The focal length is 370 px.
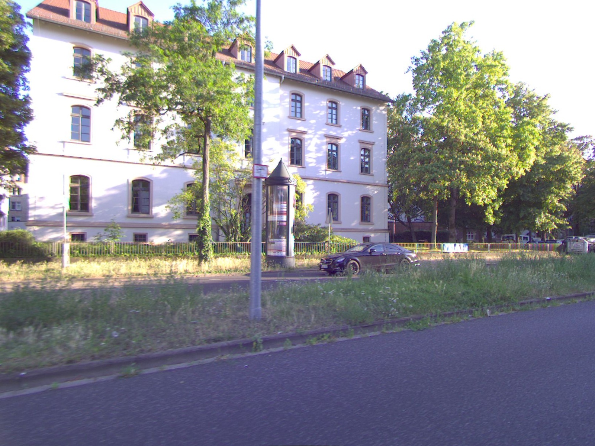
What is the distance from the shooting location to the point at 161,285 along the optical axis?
21.3 feet

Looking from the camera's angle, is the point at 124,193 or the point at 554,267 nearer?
the point at 554,267

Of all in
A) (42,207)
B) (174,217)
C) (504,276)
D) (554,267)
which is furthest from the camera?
(174,217)

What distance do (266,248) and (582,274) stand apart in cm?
1280

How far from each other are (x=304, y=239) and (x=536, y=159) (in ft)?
75.1

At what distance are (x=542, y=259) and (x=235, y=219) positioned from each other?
15.6 meters

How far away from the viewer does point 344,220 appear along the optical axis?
103 ft

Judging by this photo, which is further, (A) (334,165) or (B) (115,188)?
(A) (334,165)

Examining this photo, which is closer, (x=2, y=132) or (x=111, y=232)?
(x=2, y=132)

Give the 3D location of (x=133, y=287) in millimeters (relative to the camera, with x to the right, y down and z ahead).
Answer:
(-2828, 1081, 6381)

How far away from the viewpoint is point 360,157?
3576 cm

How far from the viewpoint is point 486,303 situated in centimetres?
703

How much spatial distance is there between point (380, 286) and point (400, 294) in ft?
2.84

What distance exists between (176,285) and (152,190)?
66.9 feet

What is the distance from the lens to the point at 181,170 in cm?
2540

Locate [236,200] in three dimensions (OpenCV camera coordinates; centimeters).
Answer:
(-438, -153, 2648)

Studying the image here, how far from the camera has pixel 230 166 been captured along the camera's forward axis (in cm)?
2362

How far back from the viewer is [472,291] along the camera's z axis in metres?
7.23

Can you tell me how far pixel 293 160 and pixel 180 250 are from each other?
12601 mm

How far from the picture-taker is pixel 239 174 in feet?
78.7

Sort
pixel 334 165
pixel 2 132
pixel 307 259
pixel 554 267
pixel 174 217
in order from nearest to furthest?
pixel 554 267 → pixel 2 132 → pixel 307 259 → pixel 174 217 → pixel 334 165

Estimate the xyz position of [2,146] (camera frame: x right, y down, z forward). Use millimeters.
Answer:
(-12026, -3002, 15211)

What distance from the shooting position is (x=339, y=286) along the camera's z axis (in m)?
7.57
